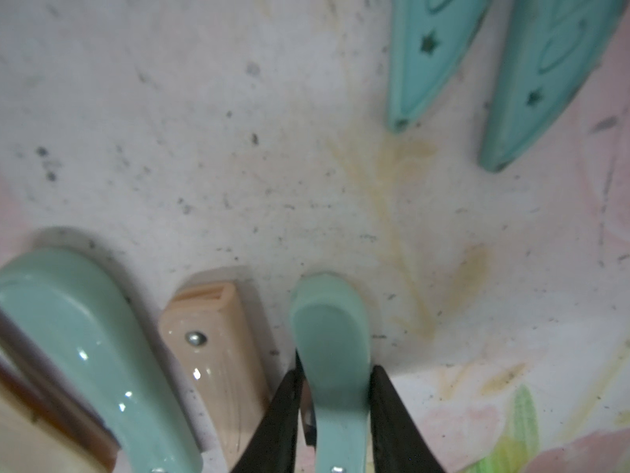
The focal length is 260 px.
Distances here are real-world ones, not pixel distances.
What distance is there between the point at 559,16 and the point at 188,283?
0.10 m

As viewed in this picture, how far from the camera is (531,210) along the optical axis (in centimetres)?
7.1

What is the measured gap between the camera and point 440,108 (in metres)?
0.06

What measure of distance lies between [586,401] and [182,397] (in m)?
0.17

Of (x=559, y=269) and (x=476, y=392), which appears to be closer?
(x=559, y=269)

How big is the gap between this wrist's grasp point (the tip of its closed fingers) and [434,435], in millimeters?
66

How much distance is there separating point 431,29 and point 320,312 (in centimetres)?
6.4

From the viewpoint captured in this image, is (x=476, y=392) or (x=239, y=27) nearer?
(x=239, y=27)

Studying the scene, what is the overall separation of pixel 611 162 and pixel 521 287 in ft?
0.13

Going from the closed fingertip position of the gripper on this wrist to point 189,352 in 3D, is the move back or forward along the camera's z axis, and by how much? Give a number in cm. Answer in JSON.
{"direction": "back", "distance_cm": 1.9}

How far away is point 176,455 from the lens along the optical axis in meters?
0.10

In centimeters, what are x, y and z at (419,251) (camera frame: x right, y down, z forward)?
(3.0, 0.4, 7.5)

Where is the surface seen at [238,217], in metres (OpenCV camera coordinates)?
(-0.019, -0.005, 0.068)

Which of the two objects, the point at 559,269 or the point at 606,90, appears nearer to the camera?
the point at 606,90

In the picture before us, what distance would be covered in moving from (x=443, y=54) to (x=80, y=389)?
0.397ft

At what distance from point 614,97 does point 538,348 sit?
83mm

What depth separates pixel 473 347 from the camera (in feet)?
0.31

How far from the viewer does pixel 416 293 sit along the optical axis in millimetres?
82

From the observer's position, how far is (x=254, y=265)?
75 mm

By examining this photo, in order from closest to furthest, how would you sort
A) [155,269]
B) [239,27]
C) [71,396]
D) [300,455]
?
1. [239,27]
2. [155,269]
3. [71,396]
4. [300,455]

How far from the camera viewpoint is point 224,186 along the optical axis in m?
0.07

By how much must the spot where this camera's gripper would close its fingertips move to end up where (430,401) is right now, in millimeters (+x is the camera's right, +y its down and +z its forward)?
(42, 15, 13)

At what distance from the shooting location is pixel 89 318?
69 mm

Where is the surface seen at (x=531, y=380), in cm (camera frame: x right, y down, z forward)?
(9.1, 5.7, 10.7)

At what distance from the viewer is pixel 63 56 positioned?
5.2 cm

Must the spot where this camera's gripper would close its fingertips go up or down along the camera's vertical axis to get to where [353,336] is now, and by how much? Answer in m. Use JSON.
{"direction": "up", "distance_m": 0.023}

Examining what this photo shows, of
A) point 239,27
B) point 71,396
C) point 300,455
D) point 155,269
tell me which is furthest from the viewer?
point 300,455
